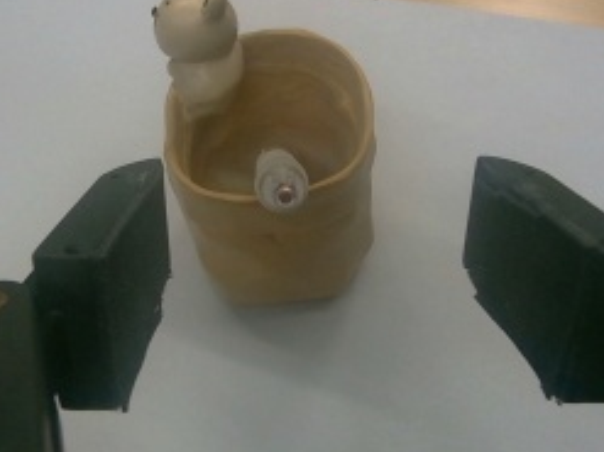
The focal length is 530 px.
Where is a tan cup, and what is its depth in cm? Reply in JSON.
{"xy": [279, 257], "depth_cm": 17.2}
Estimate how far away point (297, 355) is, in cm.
19.7
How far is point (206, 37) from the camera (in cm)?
16.4
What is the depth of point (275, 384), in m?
0.191
